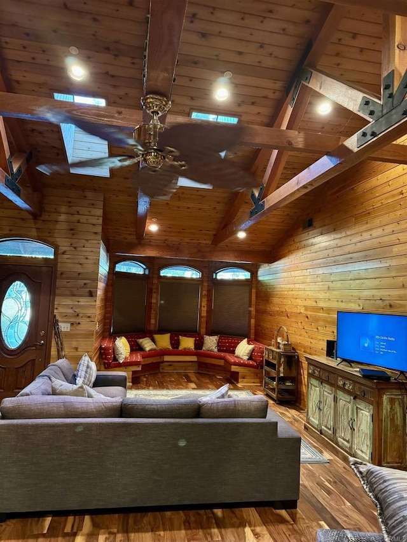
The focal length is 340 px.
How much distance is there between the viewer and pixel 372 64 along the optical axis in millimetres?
3557

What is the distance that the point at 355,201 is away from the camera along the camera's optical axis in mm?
4566

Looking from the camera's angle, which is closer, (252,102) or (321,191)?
(252,102)

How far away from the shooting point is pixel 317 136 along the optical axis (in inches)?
115

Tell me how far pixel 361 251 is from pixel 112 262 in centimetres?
545

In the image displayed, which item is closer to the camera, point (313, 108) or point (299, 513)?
point (299, 513)

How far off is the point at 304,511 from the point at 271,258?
5.38 meters

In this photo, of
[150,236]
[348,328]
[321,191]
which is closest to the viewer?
[348,328]

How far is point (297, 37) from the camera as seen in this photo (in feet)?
11.0

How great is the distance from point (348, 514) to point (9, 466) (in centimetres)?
268

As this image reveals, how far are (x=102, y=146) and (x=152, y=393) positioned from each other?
4.26 metres

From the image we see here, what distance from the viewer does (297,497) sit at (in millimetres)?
2771

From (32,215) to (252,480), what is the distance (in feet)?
15.7

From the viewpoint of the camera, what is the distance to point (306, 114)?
13.8ft

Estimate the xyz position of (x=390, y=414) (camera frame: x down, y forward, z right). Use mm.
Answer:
(1415, 3309, 1844)

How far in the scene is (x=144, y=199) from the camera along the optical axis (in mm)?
4742

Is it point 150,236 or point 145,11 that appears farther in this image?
point 150,236

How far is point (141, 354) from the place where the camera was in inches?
283

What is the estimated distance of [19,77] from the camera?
3.79 metres

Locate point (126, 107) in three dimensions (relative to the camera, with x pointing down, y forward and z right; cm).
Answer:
(-201, 412, -95)

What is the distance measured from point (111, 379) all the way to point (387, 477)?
13.1ft

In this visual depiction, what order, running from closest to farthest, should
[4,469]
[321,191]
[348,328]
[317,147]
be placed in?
[4,469] < [317,147] < [348,328] < [321,191]

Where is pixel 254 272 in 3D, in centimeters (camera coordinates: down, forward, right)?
(5, 852, 130)
